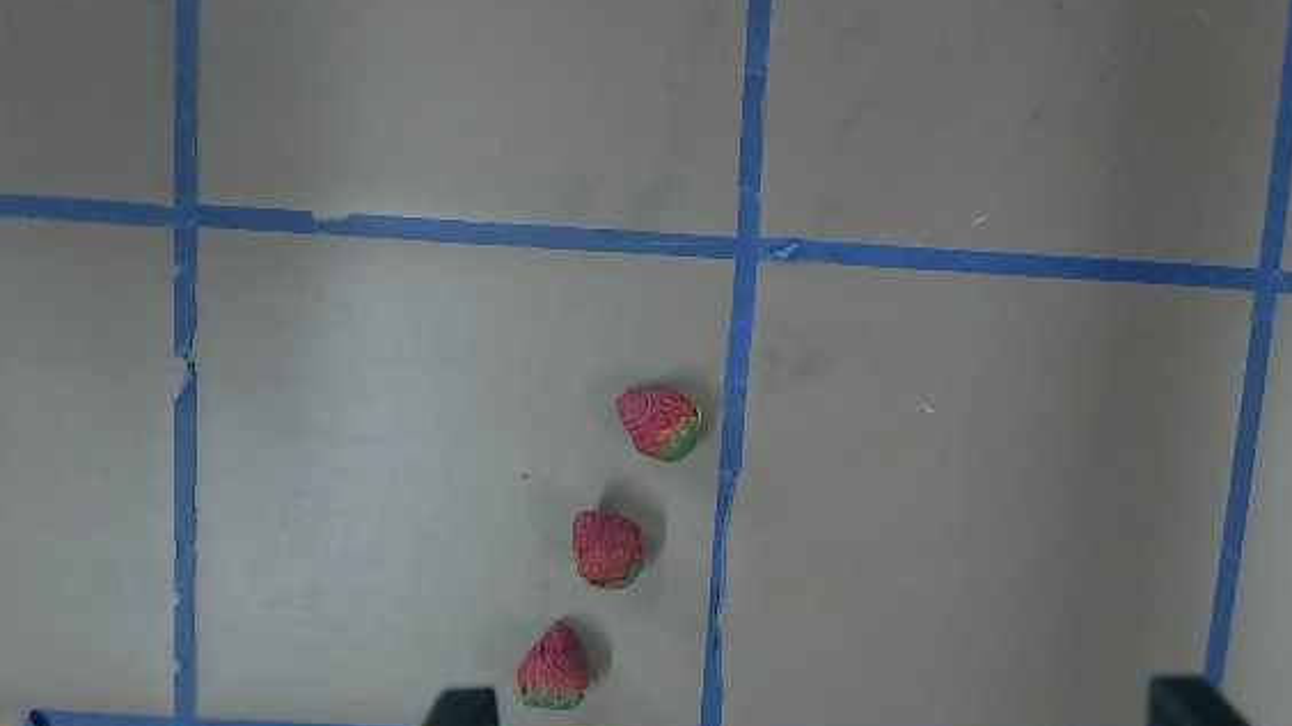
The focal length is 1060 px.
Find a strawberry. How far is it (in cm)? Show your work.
Pixel: (658, 417)
Endpoints: (624, 424), (699, 424)
Apparent span = 699 - 624 = 75 px
Real span ≈ 3.2 cm
Distance = focal length · real span / apparent span = 1060 · 3.2 / 75 = 45.2 cm
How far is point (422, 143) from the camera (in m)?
0.46
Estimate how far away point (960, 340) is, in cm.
47.9
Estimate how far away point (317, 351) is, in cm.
46.9
